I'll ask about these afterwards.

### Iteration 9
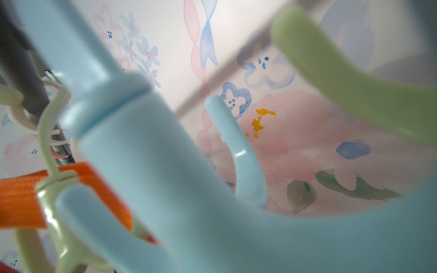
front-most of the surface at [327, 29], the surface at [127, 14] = The surface at [327, 29].
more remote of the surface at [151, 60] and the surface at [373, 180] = The surface at [151, 60].
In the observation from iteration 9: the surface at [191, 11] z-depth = 9 in.

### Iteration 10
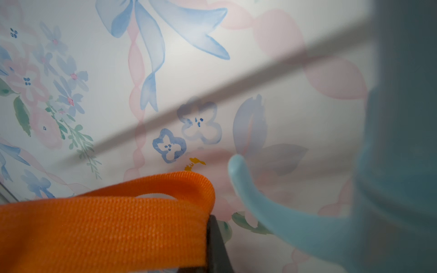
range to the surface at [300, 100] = 7 in.

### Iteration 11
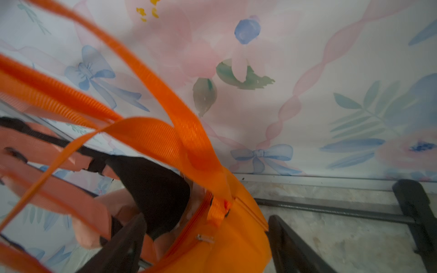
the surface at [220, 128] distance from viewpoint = 13 in.
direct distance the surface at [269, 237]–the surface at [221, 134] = 11 in.
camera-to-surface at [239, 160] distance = 16 in.

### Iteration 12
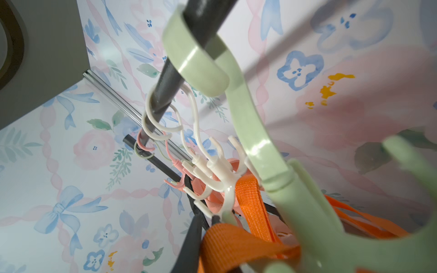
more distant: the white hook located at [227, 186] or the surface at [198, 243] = The white hook located at [227, 186].
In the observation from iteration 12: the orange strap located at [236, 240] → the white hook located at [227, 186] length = 4 in.
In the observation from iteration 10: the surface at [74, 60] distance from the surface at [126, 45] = 4 in.
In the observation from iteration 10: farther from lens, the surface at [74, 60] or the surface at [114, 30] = The surface at [74, 60].
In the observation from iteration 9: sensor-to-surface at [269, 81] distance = 8 in.
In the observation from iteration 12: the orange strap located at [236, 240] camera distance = 3 in.
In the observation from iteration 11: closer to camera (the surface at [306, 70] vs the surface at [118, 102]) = The surface at [306, 70].
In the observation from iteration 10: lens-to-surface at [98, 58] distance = 9 in.
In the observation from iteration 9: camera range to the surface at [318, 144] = 8 in.
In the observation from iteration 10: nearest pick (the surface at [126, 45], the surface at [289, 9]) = The surface at [289, 9].
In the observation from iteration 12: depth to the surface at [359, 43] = 7 in.
